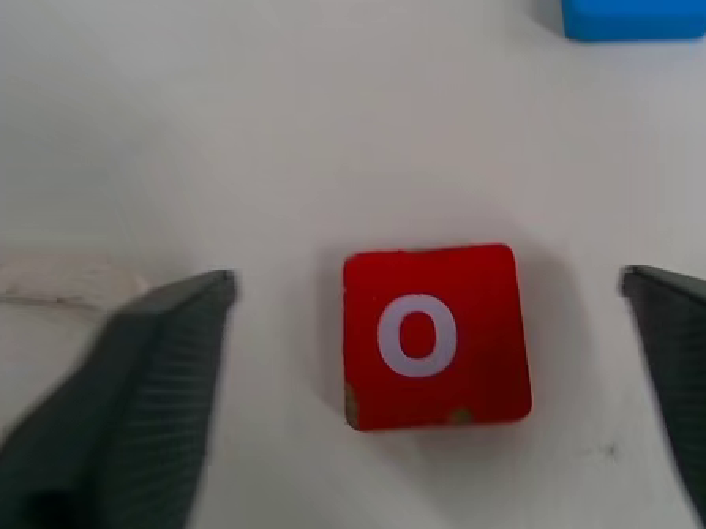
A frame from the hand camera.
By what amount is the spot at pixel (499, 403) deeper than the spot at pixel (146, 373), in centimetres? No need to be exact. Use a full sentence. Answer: The depth of the spot at pixel (499, 403) minus the depth of the spot at pixel (146, 373) comes out to 4 cm.
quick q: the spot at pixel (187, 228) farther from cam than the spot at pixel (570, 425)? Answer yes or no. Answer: yes
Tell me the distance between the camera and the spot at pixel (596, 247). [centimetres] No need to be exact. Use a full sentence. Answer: The spot at pixel (596, 247) sits 12 cm from the camera.
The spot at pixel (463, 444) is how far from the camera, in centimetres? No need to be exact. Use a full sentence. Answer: Looking through the camera, the spot at pixel (463, 444) is about 11 cm away.
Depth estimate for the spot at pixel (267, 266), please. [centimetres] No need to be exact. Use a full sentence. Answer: The spot at pixel (267, 266) lies at roughly 13 cm from the camera.
